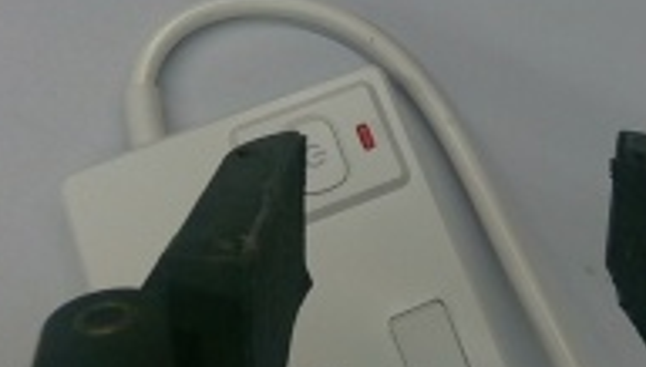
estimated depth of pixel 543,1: 21.5 centimeters
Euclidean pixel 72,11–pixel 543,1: 14.0 centimeters
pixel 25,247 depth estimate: 20.6 centimeters
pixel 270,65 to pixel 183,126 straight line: 3.0 centimeters
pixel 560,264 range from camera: 20.0 centimeters
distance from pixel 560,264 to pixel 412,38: 7.8 centimeters
